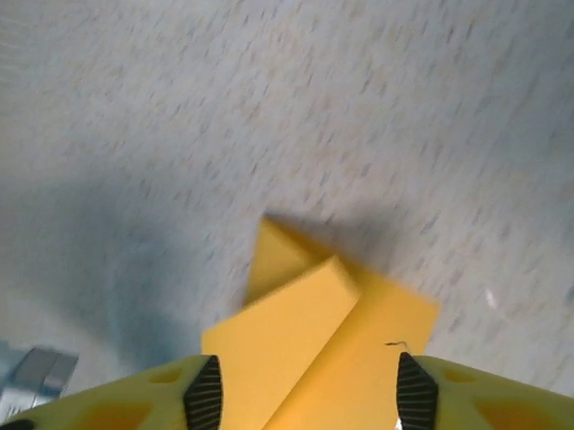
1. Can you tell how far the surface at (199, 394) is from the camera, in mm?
around 83 millimetres
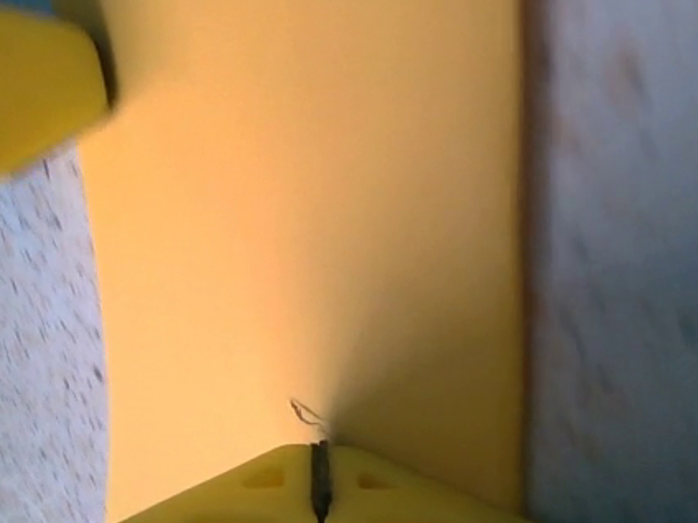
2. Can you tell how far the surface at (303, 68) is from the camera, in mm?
around 76 millimetres
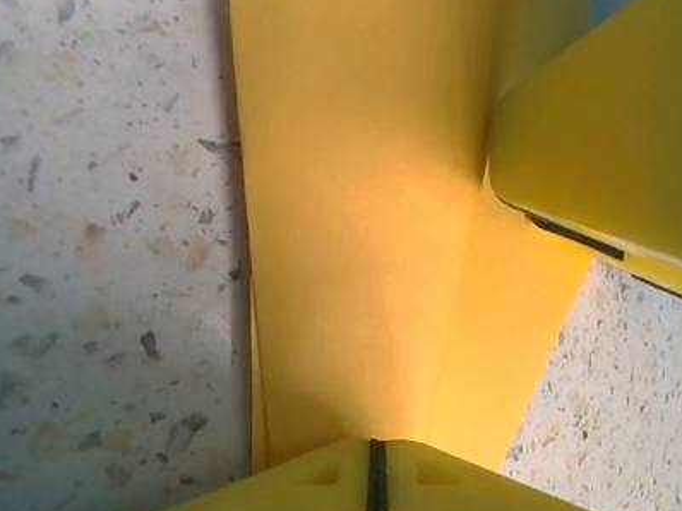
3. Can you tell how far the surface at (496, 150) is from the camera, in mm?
around 103 millimetres
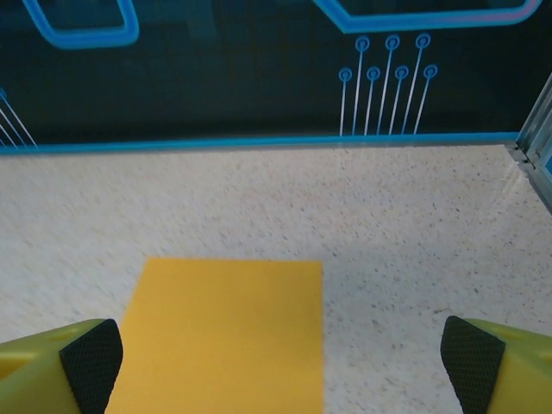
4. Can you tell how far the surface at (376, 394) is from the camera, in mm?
around 262 millimetres
